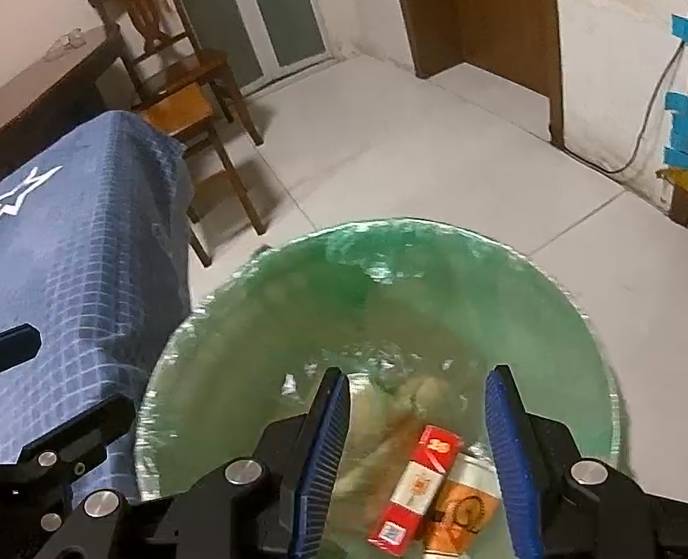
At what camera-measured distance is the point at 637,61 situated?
0.956 m

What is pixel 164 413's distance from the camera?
21.4 centimetres

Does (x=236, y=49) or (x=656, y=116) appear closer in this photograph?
(x=656, y=116)

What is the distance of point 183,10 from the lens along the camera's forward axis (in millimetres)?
1889

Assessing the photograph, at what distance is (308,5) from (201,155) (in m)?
1.061

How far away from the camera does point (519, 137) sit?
1539 mm

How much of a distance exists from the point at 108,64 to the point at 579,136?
4.824ft

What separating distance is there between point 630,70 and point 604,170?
0.378 metres

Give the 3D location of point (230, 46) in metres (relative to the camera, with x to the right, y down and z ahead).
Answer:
(-0.626, -1.185, 2.254)

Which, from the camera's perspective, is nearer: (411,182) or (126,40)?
(411,182)

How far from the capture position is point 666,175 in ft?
3.468

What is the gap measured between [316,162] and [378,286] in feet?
5.188

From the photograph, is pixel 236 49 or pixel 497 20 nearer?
pixel 497 20

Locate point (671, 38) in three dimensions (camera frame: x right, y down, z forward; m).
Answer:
(0.736, -0.558, 0.816)

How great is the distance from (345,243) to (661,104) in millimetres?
1123

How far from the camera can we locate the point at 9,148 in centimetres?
96.3

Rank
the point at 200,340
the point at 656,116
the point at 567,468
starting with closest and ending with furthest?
the point at 567,468, the point at 200,340, the point at 656,116

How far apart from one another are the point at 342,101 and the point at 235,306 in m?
2.024

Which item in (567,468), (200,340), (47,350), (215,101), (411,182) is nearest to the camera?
(567,468)

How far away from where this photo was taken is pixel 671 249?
3.408 feet

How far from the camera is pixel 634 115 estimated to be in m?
1.065

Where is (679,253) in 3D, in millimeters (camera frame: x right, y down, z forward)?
(854, -58, 1019)

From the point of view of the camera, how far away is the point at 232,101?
6.289 ft
